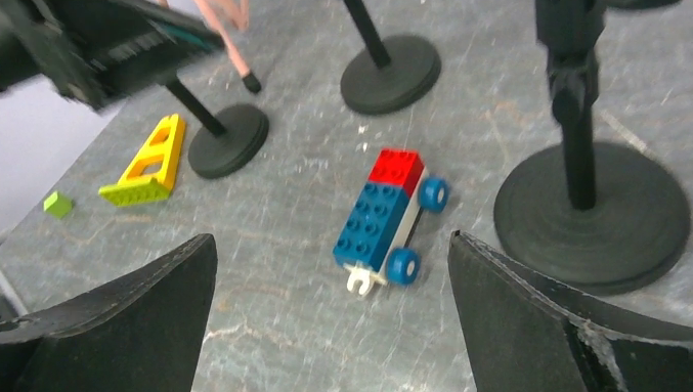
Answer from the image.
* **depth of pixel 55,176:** 0.755 m
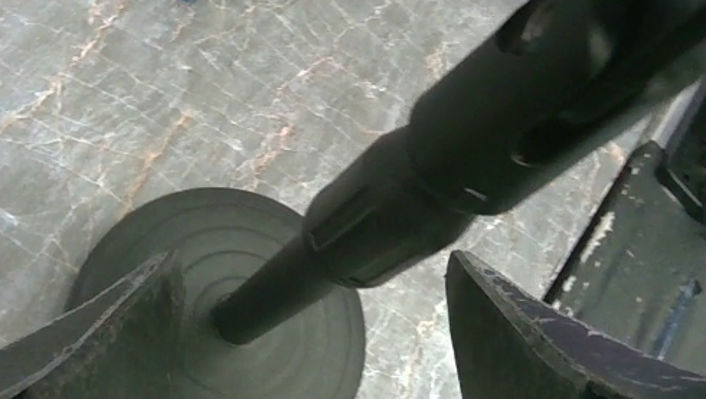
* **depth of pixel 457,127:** 0.089 m
